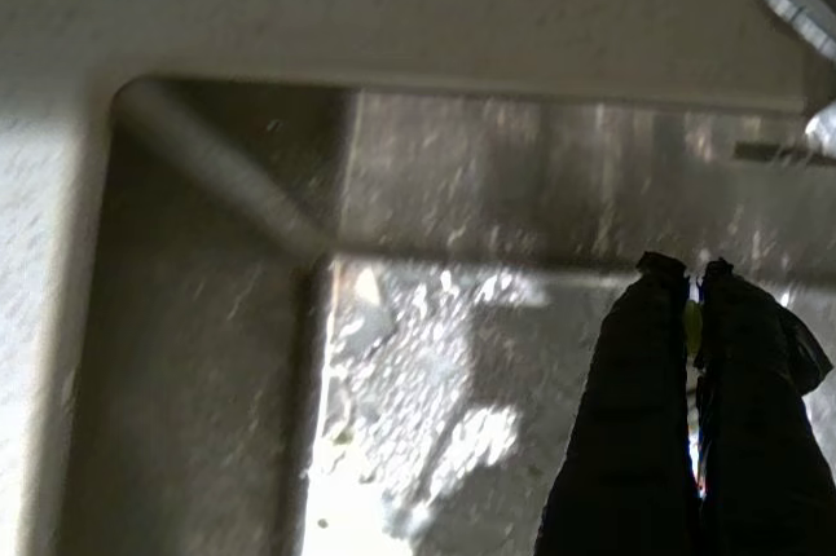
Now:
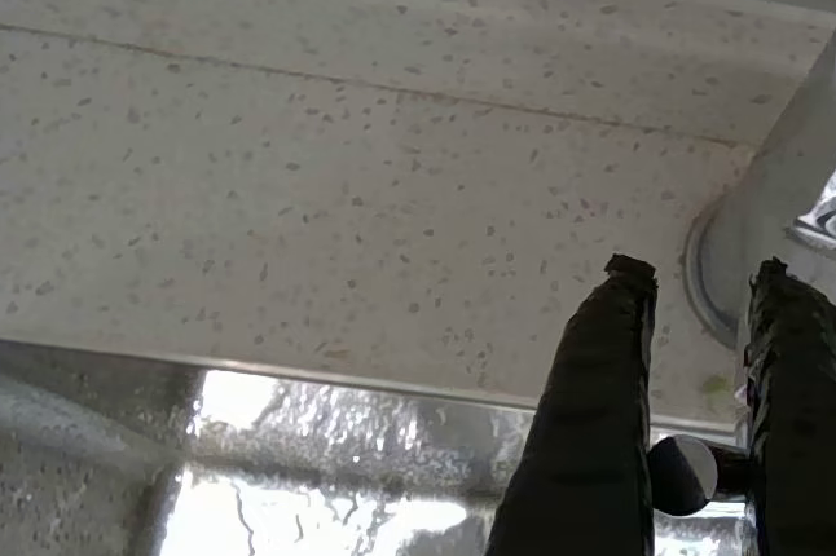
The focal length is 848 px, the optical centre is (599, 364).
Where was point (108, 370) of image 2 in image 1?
[298, 109]
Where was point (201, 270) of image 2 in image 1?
[368, 10]
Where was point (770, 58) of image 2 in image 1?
out of view
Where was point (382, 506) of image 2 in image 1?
[499, 283]
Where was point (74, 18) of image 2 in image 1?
out of view
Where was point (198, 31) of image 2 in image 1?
out of view
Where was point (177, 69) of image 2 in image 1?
out of view
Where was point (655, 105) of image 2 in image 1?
out of view
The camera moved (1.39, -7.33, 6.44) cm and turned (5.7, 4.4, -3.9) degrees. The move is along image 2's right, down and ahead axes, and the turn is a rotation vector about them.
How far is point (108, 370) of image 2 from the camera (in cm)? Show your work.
Same point in image 1: (298, 109)
Lens distortion: small
With the camera's turn undone = (298, 109) rotated by (-5.7, -4.4, 3.9) degrees = (247, 171)
Parallax in y = 171 - 370 = -199 px
Pixels from centre = 171 - 364 = -193 px
Depth = (focal length · move down - pixels from centre · move ahead) / parallax = (848 · (-7.33) - (-193) · 6.44) / (-199) = (-6215.84 - (-1242.92)) / (-199) = -4972.92 / (-199) = 25.0 cm
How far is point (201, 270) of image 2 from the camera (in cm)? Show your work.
Same point in image 1: (368, 10)
Lens distortion: small
With the camera's turn undone = (368, 10) rotated by (-5.7, -4.4, 3.9) degrees = (328, 82)
Parallax in y = 82 - 270 = -188 px
Pixels from centre = 82 - 364 = -282 px
Depth = (focal length · move down - pixels from centre · move ahead) / parallax = (848 · (-7.33) - (-282) · 6.44) / (-188) = (-6215.84 - (-1816.08)) / (-188) = -4399.76 / (-188) = 23.4 cm
